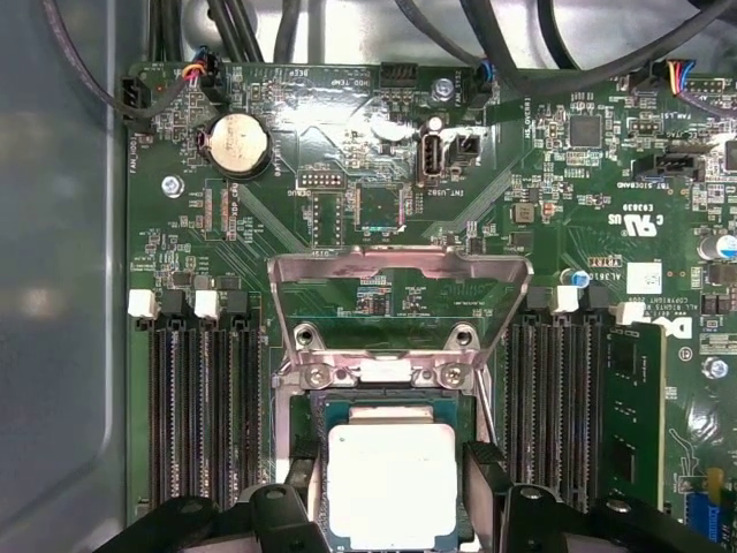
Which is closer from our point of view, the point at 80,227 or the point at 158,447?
the point at 80,227

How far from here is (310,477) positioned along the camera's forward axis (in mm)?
120

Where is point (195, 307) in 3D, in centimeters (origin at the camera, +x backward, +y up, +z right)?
(-15.9, -0.8, -6.0)

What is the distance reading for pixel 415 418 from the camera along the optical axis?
0.156 metres

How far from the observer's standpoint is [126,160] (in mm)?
161

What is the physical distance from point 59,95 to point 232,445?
4.81 inches

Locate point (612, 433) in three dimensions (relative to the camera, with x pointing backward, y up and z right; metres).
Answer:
(-0.155, -0.052, 0.084)

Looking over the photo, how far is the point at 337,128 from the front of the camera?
16.3 cm

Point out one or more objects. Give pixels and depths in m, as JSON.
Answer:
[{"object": "cpu", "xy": [389, 498], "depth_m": 0.151}, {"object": "socket", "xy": [380, 375], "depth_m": 0.160}]

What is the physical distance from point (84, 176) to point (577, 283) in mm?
165

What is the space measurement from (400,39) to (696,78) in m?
0.111

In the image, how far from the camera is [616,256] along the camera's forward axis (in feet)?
0.546

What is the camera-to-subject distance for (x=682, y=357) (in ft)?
0.549

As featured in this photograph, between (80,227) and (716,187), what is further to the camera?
(716,187)

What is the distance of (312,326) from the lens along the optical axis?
6.39 inches

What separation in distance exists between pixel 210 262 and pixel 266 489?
0.084 metres

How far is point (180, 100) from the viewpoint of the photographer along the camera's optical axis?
0.528 ft
